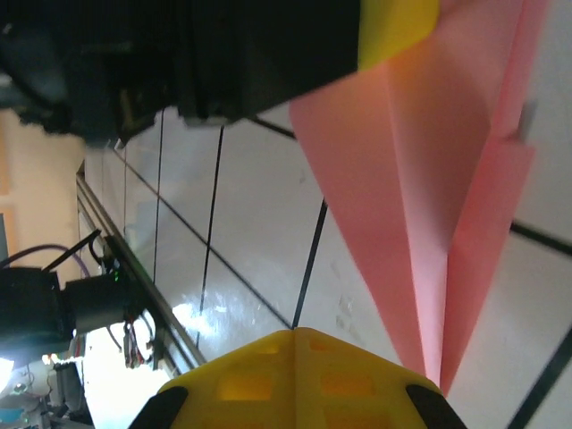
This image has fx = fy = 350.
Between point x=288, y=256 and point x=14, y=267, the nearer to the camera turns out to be point x=288, y=256.
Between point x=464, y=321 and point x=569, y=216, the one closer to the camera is point x=569, y=216.
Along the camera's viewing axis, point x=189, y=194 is 10.9 inches out.
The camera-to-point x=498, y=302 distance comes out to 4.4 inches.
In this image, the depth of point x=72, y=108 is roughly 3.3 inches.
